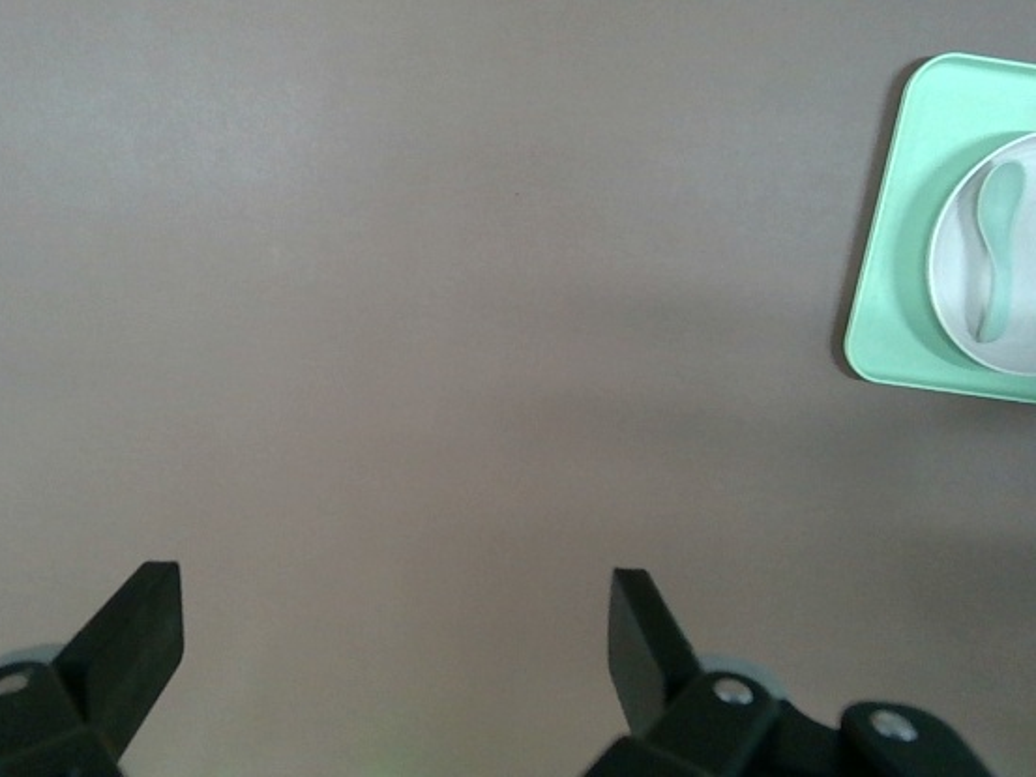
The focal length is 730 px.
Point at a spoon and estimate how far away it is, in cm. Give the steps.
Location: (1001, 191)
Opposite edges: (983, 342), (1004, 163)
Span in pixels = sqrt((1004 - 983)^2 + (342 - 163)^2) = 180 px
Physical span: about 14.3 cm
Distance = focal length * physical span / span in pixels = 730 * 14.3 / 180 = 58.0 cm
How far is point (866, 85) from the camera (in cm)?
58.0
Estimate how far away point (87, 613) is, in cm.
63.6
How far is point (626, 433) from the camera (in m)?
0.620
